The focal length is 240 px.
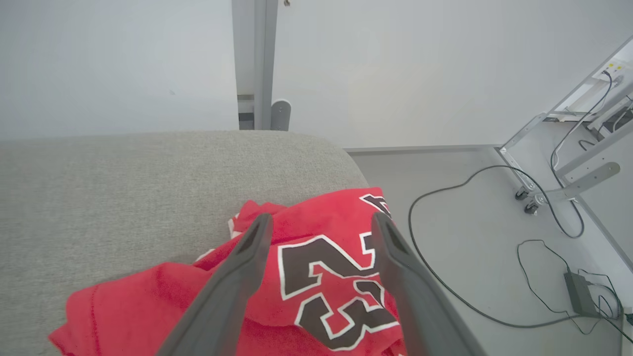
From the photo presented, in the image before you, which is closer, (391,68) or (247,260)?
(247,260)

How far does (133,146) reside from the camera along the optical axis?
300mm

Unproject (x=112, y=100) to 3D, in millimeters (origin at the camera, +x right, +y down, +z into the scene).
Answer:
(-339, -130, 391)

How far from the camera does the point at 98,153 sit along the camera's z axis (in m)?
0.283

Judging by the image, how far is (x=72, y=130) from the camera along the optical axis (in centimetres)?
39.9

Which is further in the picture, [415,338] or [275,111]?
[275,111]

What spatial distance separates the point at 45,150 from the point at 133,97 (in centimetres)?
16.6

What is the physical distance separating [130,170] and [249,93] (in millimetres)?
355

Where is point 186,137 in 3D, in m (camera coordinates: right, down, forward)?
(-0.177, -0.056, 0.330)

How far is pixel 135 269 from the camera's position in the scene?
0.211m

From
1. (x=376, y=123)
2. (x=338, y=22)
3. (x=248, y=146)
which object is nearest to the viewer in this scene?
(x=248, y=146)

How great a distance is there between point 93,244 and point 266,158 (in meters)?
0.206

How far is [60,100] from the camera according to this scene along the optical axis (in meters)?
0.357

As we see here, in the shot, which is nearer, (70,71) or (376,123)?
(70,71)

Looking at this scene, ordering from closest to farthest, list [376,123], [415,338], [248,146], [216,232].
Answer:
[415,338] → [216,232] → [248,146] → [376,123]

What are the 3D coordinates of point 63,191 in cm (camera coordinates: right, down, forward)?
(-26.4, 1.2, 24.2)

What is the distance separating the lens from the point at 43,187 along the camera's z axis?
0.240 m

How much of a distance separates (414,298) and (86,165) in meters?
0.355

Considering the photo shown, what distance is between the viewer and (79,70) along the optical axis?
0.340 m

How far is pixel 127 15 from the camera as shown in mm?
316

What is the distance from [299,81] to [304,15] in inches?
5.64

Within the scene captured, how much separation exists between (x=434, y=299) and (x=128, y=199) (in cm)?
29.6

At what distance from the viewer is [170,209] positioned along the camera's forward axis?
0.842 ft
